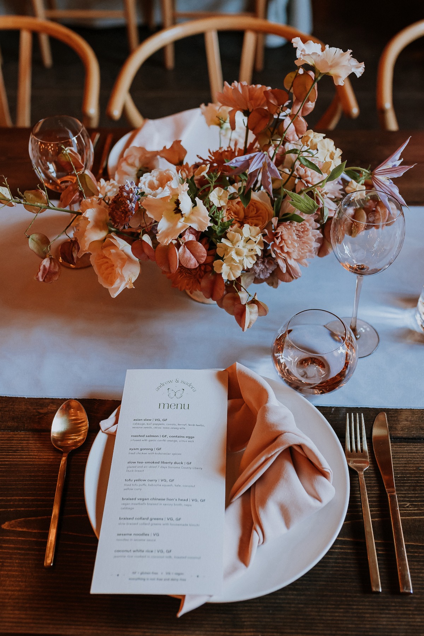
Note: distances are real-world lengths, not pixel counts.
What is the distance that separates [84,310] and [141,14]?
9.58 ft

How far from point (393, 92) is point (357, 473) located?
275 cm

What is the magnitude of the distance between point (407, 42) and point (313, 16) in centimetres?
232

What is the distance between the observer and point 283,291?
2.99 ft

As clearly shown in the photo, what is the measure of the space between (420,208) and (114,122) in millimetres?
1958

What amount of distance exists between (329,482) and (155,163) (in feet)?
1.86

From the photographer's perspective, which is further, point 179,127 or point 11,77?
point 11,77

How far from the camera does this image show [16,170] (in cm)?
113

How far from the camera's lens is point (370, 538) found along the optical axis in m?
0.61

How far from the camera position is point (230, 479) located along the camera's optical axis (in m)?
0.65

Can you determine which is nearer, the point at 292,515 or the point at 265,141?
the point at 292,515

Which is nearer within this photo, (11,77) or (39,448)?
(39,448)

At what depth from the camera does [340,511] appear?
61 centimetres

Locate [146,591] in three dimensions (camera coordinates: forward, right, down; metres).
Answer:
(0.53, -0.07, 0.28)

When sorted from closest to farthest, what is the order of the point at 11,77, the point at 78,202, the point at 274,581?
the point at 274,581
the point at 78,202
the point at 11,77

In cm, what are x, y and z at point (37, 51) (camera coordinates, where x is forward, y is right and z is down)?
(324, -111, -169)

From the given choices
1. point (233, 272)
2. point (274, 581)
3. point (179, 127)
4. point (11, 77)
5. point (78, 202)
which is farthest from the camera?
point (11, 77)

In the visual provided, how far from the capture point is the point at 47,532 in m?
0.63

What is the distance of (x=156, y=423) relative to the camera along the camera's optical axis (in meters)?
0.66

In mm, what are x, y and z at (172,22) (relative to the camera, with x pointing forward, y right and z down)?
(2906, -223, -1683)

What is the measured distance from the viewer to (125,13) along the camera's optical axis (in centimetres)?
280

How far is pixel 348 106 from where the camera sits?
4.21 feet

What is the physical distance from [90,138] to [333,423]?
2.79 ft
